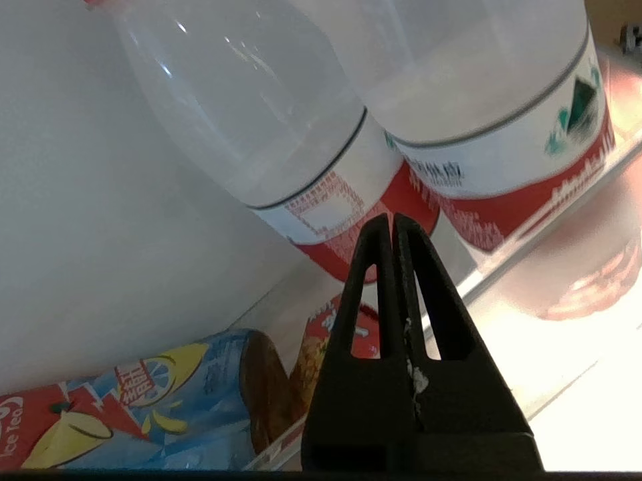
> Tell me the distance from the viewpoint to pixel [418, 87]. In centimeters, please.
11.3 centimeters.
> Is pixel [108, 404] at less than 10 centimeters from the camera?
Nope.
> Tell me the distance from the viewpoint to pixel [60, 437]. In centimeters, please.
It's roughly 20.0 centimeters from the lens.
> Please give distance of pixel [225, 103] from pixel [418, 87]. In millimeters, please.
They're about 63 millimeters apart.
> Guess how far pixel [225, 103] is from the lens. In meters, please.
That's 0.141 meters.
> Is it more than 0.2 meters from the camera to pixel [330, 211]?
Nope.
